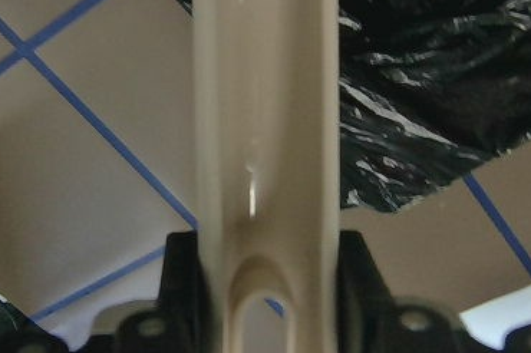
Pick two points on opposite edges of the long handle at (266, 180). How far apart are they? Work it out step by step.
Physical size ≈ 3.0 cm
Opposite edges: (198, 183), (338, 177)
Size in the image = √((338 - 198)² + (183 - 177)²) = 140 px
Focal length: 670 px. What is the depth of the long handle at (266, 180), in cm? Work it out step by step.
Distance = focal length × physical size / size in the image = 670 × 3.0 / 140 = 14.4 cm
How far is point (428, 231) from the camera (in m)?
0.590
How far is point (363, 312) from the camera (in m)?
0.122
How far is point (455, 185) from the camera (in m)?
0.564
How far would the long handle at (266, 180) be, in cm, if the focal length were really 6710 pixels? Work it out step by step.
Distance = focal length × physical size / size in the image = 6710 × 3.0 / 140 = 143.8 cm
